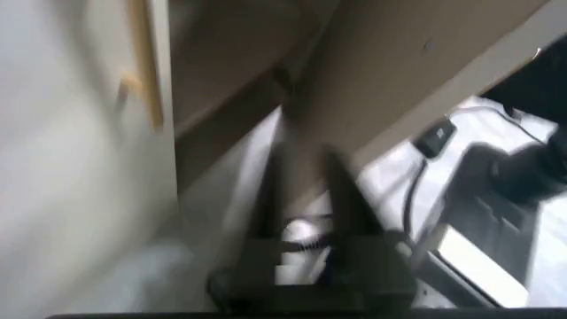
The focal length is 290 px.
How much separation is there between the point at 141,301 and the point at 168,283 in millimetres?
66

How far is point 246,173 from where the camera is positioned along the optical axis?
2.814 ft

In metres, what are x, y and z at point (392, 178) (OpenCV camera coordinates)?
(0.382, 0.054, 1.015)

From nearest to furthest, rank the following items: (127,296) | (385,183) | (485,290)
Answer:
(485,290)
(127,296)
(385,183)

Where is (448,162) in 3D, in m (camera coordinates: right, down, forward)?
(0.652, -0.002, 1.134)

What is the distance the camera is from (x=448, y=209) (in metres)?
0.445

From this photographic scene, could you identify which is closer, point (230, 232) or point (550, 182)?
point (550, 182)

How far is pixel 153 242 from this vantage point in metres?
0.708

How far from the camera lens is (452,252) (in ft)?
1.316

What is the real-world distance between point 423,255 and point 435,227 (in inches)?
2.02

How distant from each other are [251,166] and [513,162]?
0.622m

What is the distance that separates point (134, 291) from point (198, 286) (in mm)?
140

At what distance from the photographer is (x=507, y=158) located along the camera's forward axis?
1.555 ft

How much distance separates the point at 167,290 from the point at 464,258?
615 mm

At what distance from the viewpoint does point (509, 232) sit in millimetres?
430

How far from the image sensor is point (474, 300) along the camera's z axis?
37.5 centimetres

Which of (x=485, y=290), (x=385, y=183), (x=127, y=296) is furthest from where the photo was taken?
(x=385, y=183)

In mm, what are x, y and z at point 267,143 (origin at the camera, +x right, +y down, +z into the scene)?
(-49, -64, 926)

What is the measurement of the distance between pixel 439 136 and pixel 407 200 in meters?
0.318

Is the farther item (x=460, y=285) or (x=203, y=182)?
(x=203, y=182)

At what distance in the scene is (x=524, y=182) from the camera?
1.434ft

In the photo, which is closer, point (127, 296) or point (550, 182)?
point (550, 182)

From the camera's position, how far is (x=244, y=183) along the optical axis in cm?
84.1
